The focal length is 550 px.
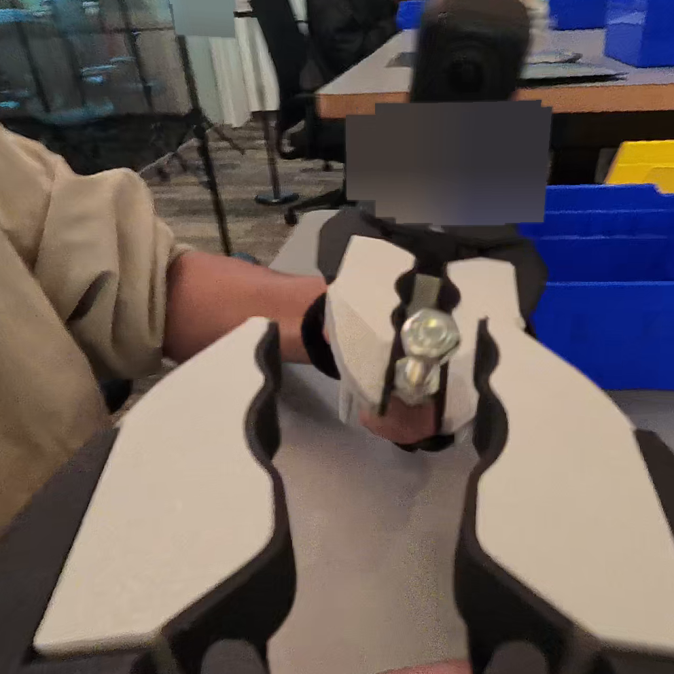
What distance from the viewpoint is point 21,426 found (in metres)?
0.372

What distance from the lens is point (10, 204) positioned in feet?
1.309

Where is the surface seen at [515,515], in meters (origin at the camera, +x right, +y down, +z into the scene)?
(0.025, 0.025, 0.073)

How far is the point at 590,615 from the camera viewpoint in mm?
60

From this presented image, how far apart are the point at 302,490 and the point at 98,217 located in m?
0.250

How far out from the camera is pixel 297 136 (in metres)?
2.342

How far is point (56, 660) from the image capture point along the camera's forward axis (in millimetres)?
61

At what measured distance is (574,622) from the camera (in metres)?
0.059

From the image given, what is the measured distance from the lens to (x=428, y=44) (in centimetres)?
21.5

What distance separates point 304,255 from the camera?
26.91 inches

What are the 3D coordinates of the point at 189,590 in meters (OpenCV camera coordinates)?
(-0.017, 0.031, 0.066)

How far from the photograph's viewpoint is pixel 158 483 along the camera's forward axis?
0.082 meters

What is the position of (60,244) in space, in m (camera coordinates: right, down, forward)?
(-0.195, -0.064, 0.413)
